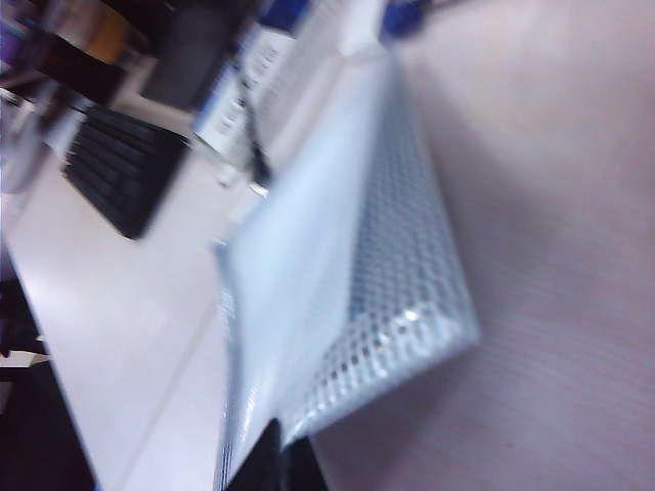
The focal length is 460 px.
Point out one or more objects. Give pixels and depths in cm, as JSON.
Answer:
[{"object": "black keyboard", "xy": [124, 174], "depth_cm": 58.1}]

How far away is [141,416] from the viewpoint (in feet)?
1.390

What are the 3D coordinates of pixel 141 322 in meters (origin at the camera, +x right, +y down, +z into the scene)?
(-0.199, 0.082, 0.486)

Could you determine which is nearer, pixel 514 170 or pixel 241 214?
pixel 514 170

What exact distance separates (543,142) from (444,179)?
0.061 metres

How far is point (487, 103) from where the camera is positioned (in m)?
0.294

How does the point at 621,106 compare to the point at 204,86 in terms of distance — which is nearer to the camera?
the point at 621,106

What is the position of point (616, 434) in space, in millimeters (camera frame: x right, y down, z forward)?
(117, 79, 193)

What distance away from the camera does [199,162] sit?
1.747 feet

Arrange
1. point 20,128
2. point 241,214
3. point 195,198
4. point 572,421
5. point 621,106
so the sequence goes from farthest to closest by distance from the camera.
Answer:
point 20,128 → point 195,198 → point 241,214 → point 621,106 → point 572,421

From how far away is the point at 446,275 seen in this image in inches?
10.23

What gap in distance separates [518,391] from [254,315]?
0.660ft

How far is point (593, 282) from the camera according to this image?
0.219m

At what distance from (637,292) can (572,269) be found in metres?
0.029

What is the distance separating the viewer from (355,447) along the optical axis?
10.59 inches

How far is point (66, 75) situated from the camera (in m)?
0.823

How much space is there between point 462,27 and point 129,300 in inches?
16.98

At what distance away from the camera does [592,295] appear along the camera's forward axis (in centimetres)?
21.7
